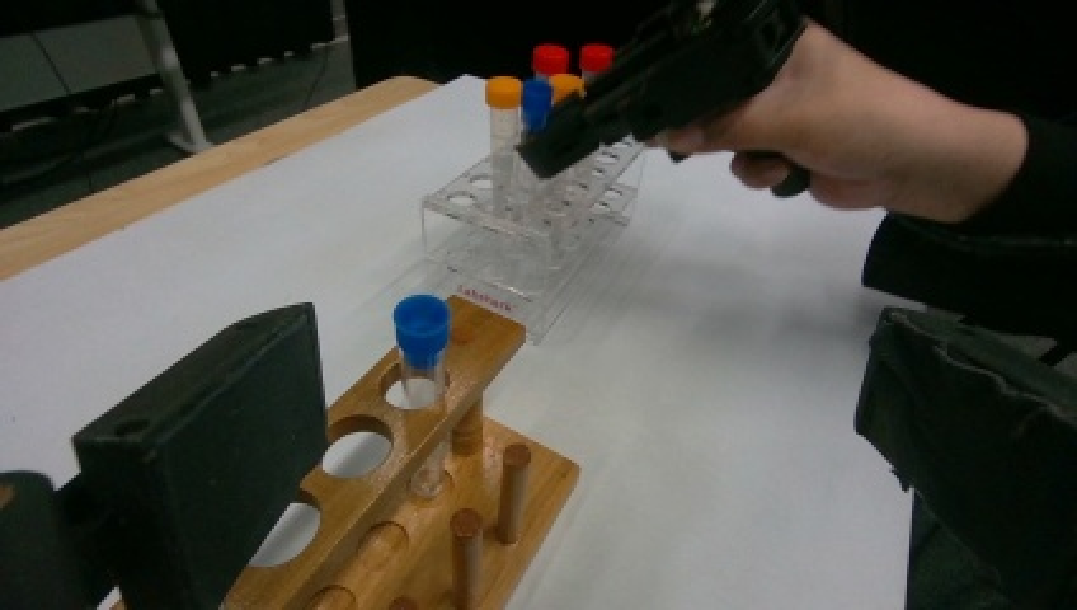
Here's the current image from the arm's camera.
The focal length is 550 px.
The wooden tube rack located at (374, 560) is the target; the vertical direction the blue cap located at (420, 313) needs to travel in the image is down.
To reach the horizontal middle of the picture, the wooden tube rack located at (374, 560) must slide right.
